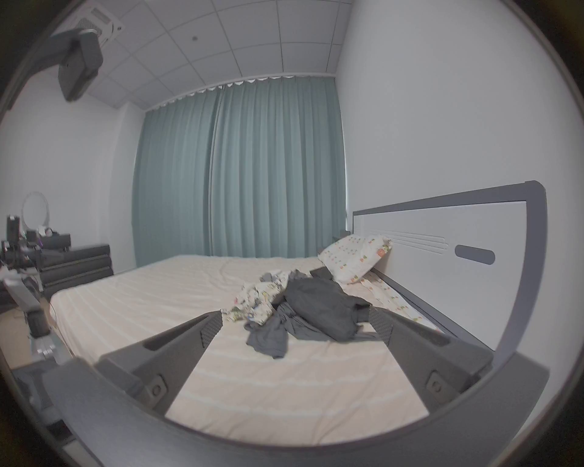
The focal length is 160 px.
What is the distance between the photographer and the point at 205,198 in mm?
1859

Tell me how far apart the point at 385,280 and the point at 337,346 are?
630 millimetres

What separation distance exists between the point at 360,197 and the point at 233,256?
5.183ft

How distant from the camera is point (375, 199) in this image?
1.06 meters

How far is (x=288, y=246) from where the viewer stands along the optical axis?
1867 millimetres

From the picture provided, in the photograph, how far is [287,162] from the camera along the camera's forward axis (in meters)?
1.79

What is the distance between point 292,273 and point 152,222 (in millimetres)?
2388

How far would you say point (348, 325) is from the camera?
17.65 inches

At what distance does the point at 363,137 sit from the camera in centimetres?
114.8

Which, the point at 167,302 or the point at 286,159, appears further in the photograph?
the point at 286,159

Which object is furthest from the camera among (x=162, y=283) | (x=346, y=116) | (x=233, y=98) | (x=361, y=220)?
(x=233, y=98)

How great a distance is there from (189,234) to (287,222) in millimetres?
1325

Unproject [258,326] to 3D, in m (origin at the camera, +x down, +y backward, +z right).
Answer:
(0.310, -0.475, -0.109)

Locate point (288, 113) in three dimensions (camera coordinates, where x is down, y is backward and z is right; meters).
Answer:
(-1.562, -1.749, -0.032)

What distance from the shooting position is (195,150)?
179.9 centimetres

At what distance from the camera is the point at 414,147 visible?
57.1 centimetres

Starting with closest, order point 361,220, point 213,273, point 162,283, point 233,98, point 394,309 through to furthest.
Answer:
point 394,309 < point 162,283 < point 213,273 < point 361,220 < point 233,98

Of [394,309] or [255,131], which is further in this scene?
[255,131]

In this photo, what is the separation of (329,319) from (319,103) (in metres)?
2.39

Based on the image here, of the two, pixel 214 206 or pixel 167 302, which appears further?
pixel 214 206

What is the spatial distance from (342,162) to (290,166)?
64.6cm

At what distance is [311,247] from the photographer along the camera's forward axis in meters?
1.92

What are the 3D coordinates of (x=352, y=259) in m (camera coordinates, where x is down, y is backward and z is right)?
(0.154, -0.910, 0.370)
